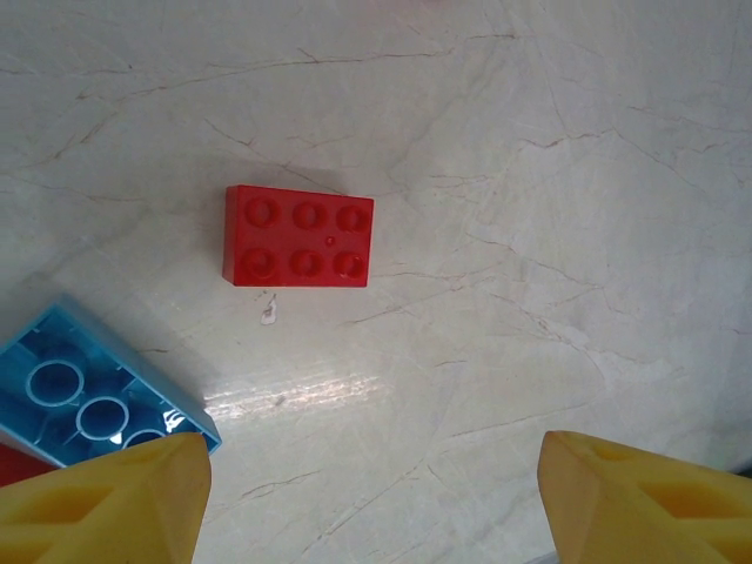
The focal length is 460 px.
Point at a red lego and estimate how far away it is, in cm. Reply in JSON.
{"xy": [288, 237], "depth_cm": 15.0}
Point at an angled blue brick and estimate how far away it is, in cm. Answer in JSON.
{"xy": [82, 398], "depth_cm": 12.8}
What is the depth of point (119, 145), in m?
0.140
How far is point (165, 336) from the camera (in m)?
0.155
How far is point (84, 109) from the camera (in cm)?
13.5
